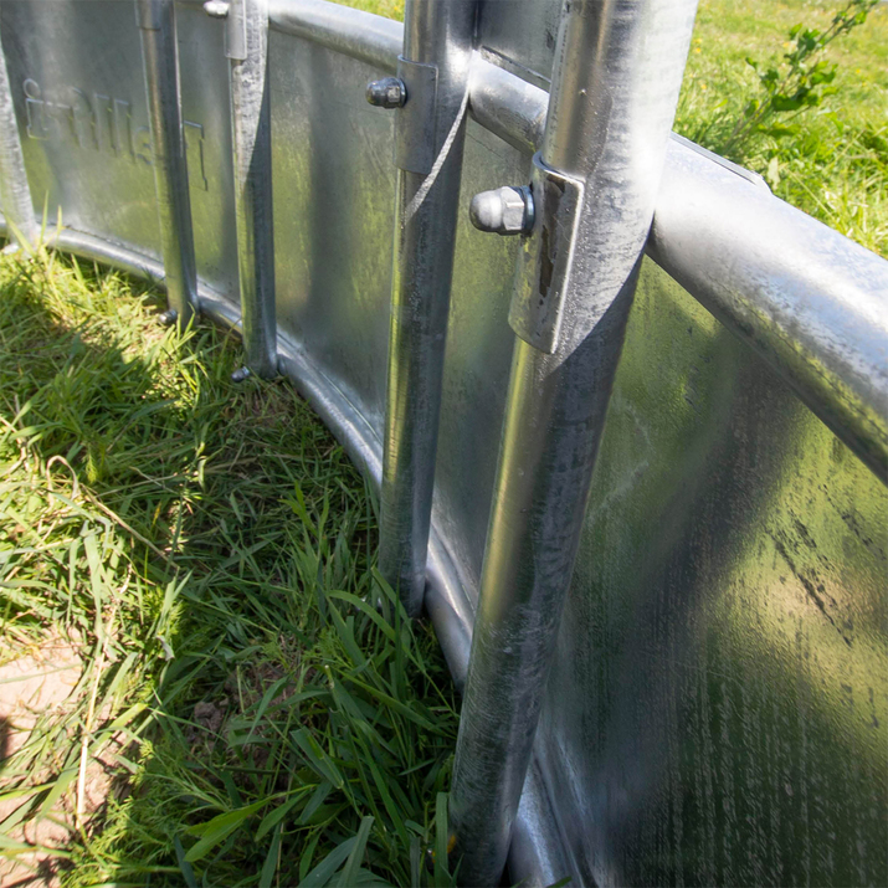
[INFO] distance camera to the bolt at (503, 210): 73.3 cm
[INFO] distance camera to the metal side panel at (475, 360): 118.1 cm
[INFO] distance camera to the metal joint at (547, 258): 73.5 cm
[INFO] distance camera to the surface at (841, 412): 62.6 cm
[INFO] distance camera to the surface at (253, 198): 158.0 cm
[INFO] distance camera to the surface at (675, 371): 83.4 cm
